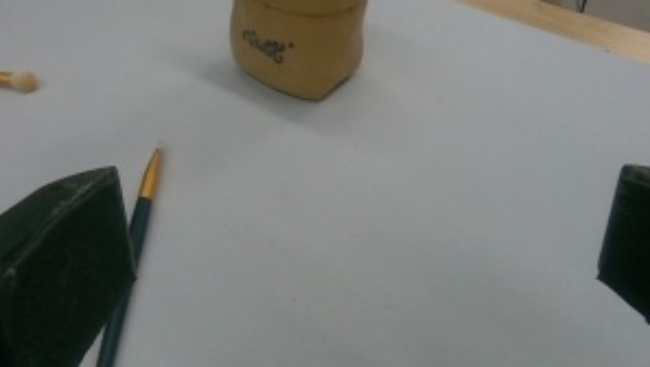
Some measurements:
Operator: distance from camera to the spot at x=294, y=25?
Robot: It's about 26.5 centimeters away.
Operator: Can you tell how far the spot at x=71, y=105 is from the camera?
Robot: The depth is 28.9 centimeters.
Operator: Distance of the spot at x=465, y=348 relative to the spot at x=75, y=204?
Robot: Somewhere around 16.4 centimeters.
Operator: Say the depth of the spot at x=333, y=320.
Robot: I'd say 19.8 centimeters.
